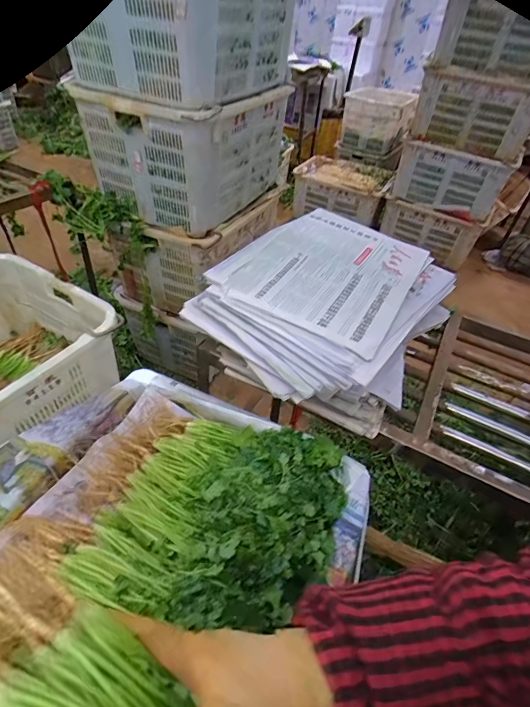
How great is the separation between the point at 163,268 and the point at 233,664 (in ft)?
4.293

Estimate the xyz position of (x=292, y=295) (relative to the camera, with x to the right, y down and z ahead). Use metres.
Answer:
(0.047, -0.099, 0.652)

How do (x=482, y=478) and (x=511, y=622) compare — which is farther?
(x=482, y=478)

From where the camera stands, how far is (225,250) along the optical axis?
135.6cm

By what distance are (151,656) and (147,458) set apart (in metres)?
0.306

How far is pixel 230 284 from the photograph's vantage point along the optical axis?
651mm

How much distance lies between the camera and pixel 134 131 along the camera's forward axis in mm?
1078

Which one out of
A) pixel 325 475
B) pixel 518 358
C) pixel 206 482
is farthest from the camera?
pixel 518 358

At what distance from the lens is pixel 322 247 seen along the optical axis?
0.743 m

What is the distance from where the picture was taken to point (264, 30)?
3.679 feet

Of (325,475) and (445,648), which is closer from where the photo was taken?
(445,648)

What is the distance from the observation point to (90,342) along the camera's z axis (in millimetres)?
858

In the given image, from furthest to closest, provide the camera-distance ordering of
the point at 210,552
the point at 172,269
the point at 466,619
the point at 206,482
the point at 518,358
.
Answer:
the point at 172,269, the point at 518,358, the point at 206,482, the point at 210,552, the point at 466,619

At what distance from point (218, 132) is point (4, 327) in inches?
33.46

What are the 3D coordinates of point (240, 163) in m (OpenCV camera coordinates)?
(-0.084, -0.646, 1.293)

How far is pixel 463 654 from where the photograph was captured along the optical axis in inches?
9.53

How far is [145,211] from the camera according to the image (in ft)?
4.168

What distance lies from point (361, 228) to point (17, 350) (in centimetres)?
99.7

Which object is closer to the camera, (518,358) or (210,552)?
(210,552)

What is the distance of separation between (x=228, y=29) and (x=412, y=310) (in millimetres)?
859

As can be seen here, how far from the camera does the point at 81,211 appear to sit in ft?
4.358

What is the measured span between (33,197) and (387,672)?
58.52 inches

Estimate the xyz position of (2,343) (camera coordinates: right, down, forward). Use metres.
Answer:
(-0.758, -0.030, 1.101)
